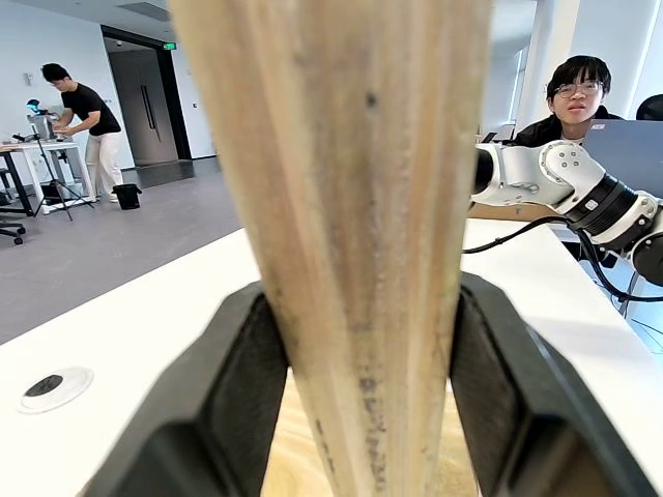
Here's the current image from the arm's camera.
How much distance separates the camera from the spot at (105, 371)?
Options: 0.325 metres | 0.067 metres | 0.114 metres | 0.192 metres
0.325 metres
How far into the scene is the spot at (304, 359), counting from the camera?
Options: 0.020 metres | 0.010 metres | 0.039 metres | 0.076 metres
0.076 metres
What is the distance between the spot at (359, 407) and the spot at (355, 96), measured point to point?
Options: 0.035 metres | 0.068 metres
0.068 metres
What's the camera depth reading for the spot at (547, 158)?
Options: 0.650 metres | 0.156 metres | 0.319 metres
0.319 metres
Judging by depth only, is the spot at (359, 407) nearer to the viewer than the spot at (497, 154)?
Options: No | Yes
Yes
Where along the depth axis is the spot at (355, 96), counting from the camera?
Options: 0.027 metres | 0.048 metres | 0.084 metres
0.048 metres
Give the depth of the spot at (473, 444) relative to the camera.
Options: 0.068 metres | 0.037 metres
0.068 metres
